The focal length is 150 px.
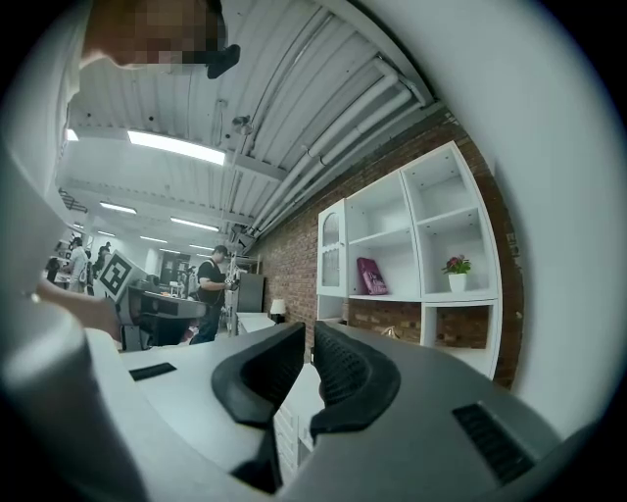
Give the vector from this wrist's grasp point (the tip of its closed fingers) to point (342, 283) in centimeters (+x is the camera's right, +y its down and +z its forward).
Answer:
(19.3, 16.8, 74.8)

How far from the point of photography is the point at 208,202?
287.2 centimetres

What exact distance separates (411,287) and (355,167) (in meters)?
1.276

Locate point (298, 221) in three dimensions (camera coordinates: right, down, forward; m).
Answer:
(-0.201, -0.405, 2.276)

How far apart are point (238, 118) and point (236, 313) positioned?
9.364ft

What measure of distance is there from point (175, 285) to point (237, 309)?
2343mm

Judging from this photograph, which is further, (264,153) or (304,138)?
(264,153)

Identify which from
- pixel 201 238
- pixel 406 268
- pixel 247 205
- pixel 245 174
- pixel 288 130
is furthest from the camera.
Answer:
pixel 201 238

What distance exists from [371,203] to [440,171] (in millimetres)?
482

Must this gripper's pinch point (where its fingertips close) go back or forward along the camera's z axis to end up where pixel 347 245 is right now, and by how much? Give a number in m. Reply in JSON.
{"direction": "forward", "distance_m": 0.791}

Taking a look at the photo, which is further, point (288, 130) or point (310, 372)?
point (288, 130)

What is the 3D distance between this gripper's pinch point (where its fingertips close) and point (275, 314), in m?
2.113

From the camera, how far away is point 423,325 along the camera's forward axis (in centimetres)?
45.3

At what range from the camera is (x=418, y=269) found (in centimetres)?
52.3

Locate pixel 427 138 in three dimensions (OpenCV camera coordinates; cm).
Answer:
(85.9, -79.8, 77.0)

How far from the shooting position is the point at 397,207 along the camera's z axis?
2.915 ft

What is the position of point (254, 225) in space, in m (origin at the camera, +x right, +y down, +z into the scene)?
(-1.245, -0.458, 3.088)

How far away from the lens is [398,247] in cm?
84.6

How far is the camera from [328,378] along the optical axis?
0.262 feet

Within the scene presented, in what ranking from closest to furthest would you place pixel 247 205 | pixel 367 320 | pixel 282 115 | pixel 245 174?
pixel 367 320 → pixel 282 115 → pixel 245 174 → pixel 247 205

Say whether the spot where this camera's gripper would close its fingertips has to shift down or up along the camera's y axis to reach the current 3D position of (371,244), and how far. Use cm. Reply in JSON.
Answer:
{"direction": "up", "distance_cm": 6.7}

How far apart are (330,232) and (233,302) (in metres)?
2.605

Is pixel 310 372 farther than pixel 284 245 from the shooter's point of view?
No

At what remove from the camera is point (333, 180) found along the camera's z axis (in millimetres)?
1697

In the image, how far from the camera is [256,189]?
2.526m

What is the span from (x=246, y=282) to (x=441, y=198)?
310.6cm

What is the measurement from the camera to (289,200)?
2.129 m
